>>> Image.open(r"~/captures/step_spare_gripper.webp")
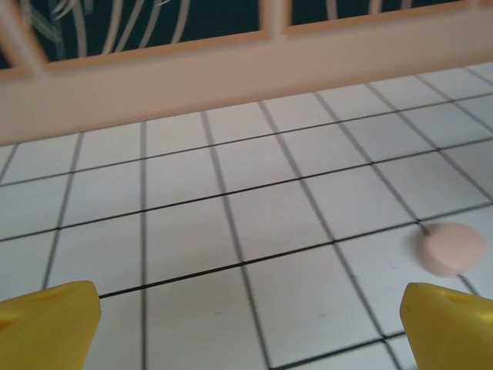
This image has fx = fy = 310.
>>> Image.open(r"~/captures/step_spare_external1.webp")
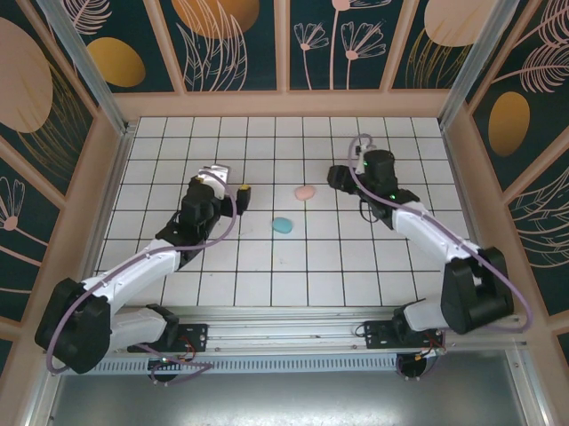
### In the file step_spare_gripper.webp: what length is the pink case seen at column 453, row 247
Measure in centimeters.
around 6.1 cm

